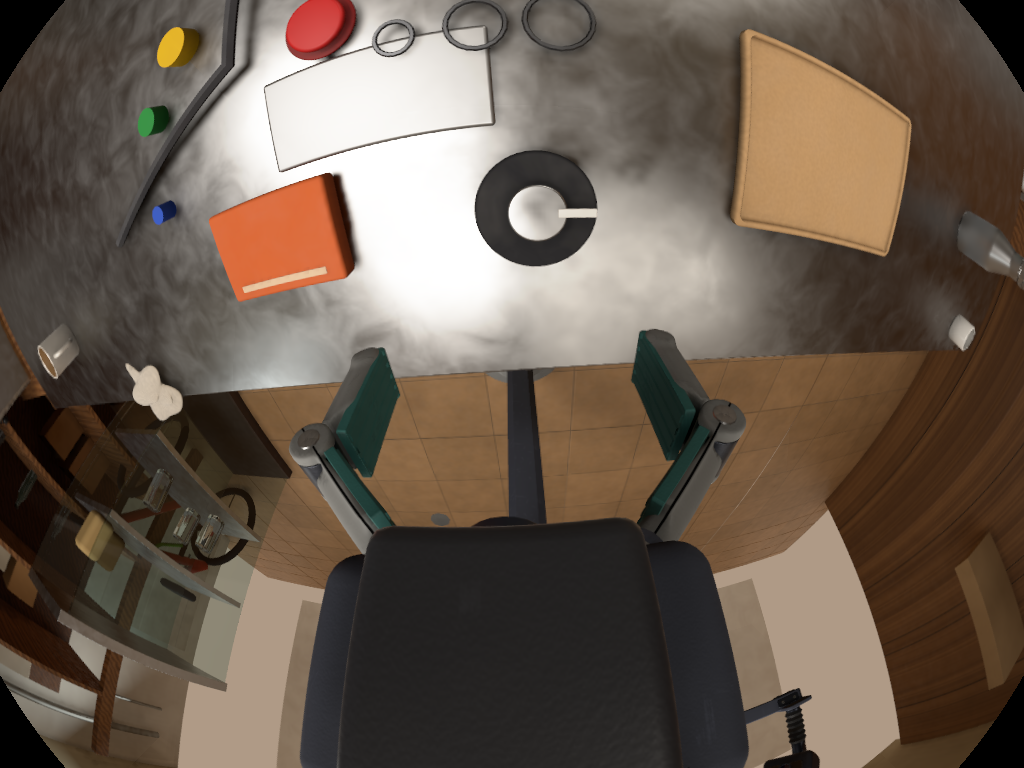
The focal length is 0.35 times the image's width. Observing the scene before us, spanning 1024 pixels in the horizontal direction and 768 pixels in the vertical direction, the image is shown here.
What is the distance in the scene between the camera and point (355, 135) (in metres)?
0.24

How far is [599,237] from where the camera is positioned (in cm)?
32.7

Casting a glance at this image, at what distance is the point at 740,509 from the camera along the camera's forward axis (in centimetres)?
248.1

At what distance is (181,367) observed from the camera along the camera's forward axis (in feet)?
1.35

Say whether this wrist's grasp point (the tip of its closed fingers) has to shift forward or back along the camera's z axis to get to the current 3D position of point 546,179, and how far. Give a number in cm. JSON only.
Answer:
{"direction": "forward", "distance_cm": 13.0}

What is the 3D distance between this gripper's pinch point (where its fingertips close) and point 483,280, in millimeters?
244

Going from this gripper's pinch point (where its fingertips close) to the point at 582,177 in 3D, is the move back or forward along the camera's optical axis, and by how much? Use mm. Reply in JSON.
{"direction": "forward", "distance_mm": 128}

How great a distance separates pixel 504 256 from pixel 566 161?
104 millimetres

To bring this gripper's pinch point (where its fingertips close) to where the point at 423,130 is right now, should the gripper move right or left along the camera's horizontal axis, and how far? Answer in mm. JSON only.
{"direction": "left", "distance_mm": 78}

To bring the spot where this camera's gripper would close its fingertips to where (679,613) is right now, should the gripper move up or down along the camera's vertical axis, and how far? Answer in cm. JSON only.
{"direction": "down", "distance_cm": 4.4}

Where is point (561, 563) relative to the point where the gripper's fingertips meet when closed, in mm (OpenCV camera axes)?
(5, 26, -104)

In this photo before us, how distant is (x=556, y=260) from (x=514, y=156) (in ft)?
0.34

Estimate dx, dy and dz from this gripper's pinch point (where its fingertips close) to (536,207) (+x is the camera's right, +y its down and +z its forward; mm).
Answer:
(20, -140, 137)

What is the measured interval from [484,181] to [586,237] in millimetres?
104

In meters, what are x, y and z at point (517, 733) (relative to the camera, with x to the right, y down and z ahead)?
(0.000, 0.029, 0.019)

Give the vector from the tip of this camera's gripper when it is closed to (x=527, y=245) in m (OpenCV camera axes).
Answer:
(0.014, -0.117, 0.170)

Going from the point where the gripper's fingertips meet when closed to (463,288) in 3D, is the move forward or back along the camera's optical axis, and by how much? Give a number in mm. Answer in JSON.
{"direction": "forward", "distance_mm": 226}

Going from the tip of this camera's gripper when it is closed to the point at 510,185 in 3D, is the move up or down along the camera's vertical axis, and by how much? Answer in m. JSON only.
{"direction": "up", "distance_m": 0.160}

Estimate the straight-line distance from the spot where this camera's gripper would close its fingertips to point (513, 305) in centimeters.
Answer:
25.2

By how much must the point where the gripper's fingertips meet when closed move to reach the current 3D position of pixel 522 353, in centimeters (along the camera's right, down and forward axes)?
(1.2, -2.7, 28.2)
